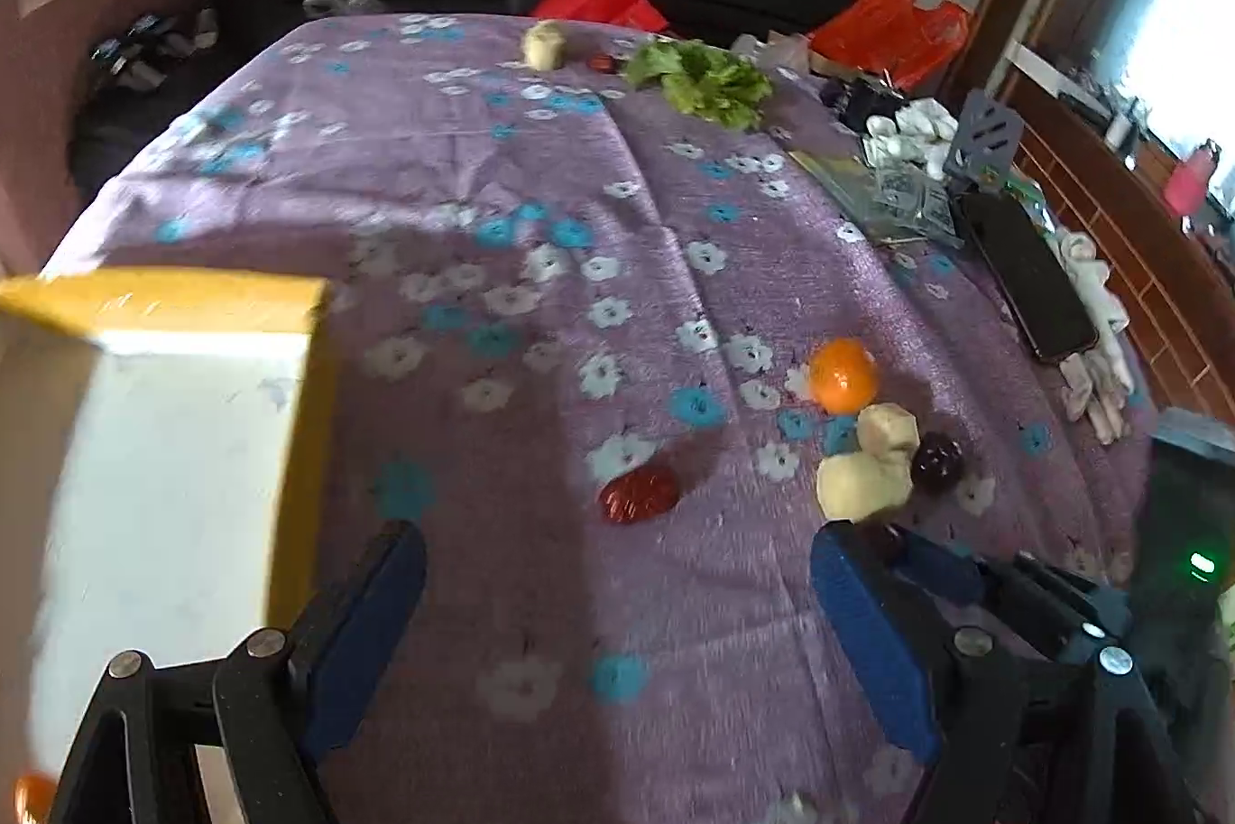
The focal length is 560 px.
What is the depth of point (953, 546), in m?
0.219
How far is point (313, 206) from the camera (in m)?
0.271
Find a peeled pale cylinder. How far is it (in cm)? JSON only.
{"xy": [856, 486], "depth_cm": 20.4}
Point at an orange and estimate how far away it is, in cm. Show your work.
Position in the image: (841, 367)
Opposite edges: (842, 337), (845, 413)
Size in the image = √((845 - 842)² + (413 - 337)²) = 76 px
Real size ≈ 3.5 cm
Depth = focal length · real size / size in the image = 560 · 3.5 / 76 = 25.8 cm
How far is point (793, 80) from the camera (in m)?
0.507
